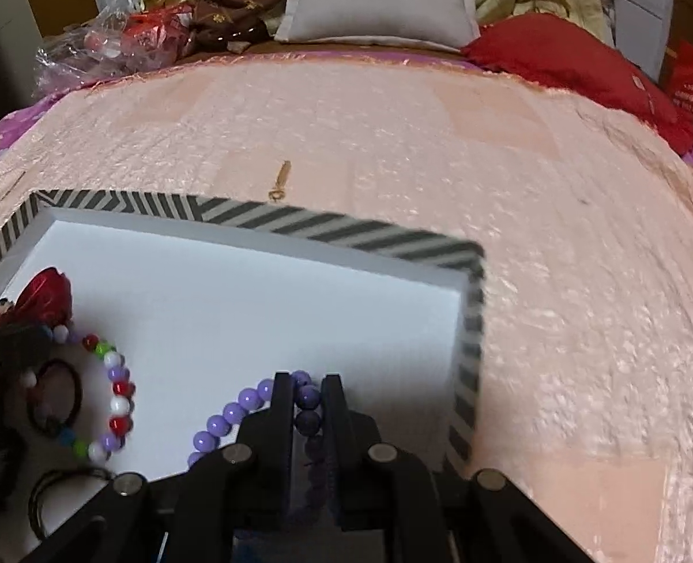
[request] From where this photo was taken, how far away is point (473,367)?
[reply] 117 mm
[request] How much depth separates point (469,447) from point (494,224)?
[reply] 113 mm
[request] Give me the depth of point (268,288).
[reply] 176 mm
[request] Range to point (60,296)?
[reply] 166 mm
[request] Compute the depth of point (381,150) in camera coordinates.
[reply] 260 mm
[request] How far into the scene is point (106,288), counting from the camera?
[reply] 180 mm
